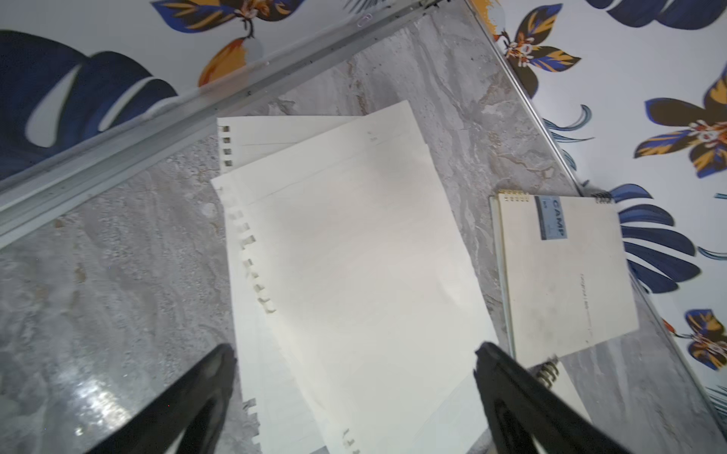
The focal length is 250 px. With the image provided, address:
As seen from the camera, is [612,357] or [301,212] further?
[612,357]

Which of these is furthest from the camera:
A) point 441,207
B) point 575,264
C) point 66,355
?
point 575,264

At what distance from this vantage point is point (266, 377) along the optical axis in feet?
0.635

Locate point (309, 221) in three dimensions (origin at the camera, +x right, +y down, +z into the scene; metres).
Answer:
(-0.043, 0.005, 0.220)

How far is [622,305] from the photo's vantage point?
388 millimetres

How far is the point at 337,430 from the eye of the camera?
0.203m

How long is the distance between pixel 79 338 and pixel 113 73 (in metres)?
0.164

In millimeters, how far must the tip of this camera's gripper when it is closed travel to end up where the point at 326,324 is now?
125

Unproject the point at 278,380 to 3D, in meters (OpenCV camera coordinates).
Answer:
(-0.062, 0.119, 0.196)

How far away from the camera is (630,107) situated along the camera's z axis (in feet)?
1.076

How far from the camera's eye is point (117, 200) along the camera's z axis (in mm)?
181

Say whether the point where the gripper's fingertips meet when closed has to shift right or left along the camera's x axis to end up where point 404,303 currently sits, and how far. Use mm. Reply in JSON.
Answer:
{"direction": "right", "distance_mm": 43}

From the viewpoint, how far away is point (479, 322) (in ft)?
0.897

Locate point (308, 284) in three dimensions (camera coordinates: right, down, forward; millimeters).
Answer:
(-42, 54, 212)

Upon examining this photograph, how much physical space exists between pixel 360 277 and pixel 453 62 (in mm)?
287

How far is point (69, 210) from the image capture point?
0.170 metres

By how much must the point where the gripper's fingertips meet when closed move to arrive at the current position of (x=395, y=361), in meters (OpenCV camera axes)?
(0.033, 0.073, 0.134)

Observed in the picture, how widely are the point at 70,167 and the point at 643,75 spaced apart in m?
0.573

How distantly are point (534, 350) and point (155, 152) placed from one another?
0.425 m

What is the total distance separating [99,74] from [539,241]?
45.4 cm

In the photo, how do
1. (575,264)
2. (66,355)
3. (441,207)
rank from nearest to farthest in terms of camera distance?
1. (66,355)
2. (441,207)
3. (575,264)

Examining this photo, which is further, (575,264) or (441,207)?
(575,264)

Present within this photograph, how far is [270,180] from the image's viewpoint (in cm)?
21.4

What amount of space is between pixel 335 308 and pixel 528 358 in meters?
0.243

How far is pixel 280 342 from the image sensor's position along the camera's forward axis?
0.654 ft

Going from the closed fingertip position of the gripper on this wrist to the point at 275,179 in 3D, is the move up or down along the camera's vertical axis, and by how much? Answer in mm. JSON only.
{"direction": "up", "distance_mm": 79}
